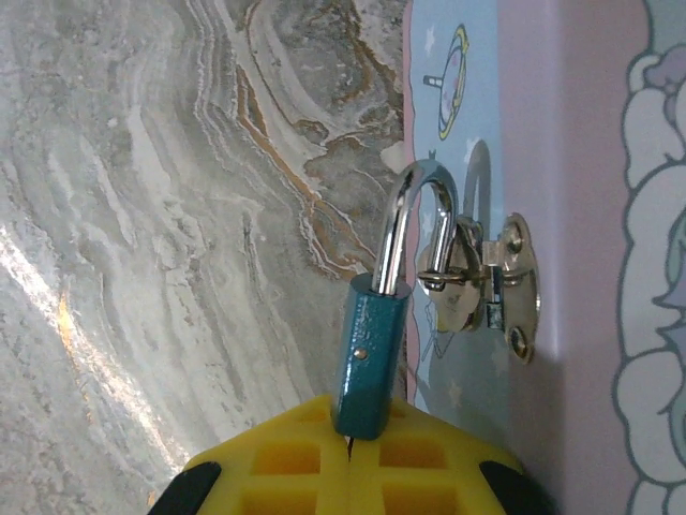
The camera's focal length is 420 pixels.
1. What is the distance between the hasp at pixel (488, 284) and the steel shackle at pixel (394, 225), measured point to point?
Approx. 0.020 m
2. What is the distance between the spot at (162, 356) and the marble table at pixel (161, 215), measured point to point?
Approx. 0.041 m
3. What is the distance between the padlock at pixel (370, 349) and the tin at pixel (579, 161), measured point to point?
Approx. 0.039 m
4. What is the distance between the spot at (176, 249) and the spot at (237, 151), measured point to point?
Approx. 0.034 m
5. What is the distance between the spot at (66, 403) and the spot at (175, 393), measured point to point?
Approx. 0.030 m
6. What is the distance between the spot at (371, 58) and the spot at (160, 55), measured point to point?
Approx. 0.062 m
